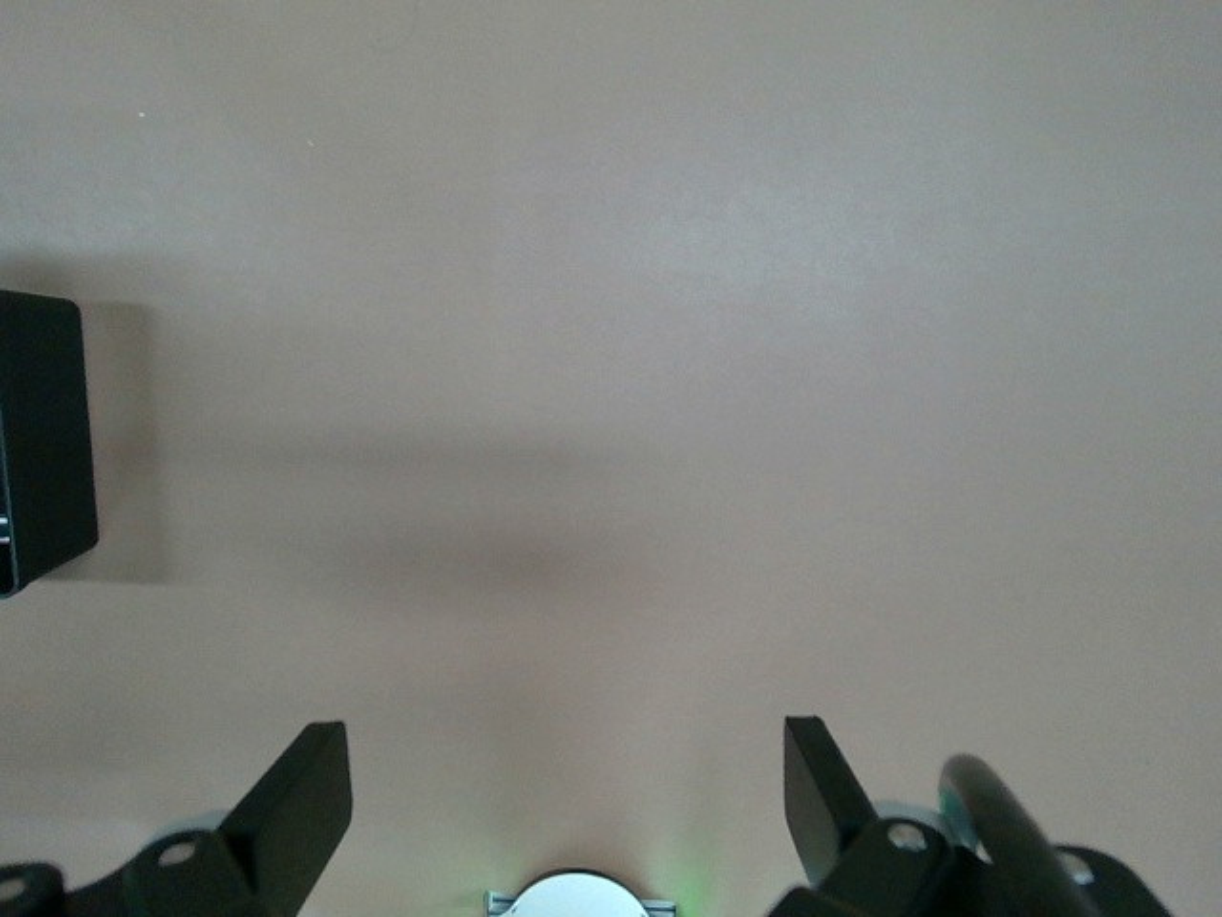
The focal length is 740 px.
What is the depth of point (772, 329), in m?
0.622
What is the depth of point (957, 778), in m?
0.600
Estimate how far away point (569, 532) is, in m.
0.662
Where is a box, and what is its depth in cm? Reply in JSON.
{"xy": [37, 440], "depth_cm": 58.8}
